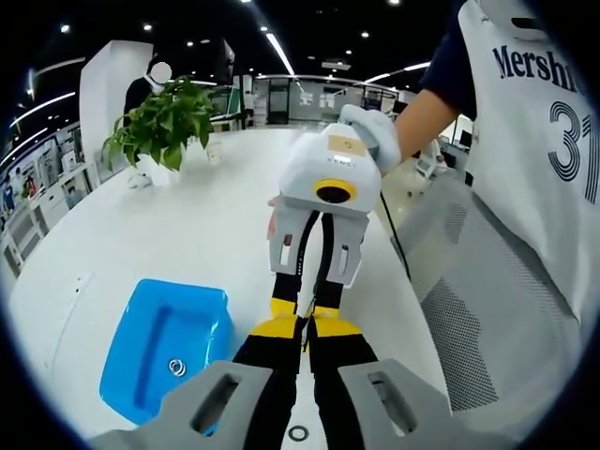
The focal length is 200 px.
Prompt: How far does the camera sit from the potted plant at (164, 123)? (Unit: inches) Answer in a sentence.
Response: The camera is separated from the potted plant at (164, 123) by 13.8 inches.

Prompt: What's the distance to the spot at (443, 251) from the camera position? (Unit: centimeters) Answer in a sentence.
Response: The depth of the spot at (443, 251) is 26.0 centimeters.

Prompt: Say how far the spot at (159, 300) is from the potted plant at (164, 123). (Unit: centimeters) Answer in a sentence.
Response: Measured in 3D, the distance from the spot at (159, 300) to the potted plant at (164, 123) is 41.5 centimeters.

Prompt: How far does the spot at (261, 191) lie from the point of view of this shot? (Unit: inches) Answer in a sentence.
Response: Measured from the camera, the spot at (261, 191) is 19.4 inches away.

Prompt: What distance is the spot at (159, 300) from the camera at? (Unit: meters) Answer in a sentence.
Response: The distance from the camera to the spot at (159, 300) is 0.190 meters.

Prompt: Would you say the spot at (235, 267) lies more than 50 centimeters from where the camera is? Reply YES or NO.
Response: NO

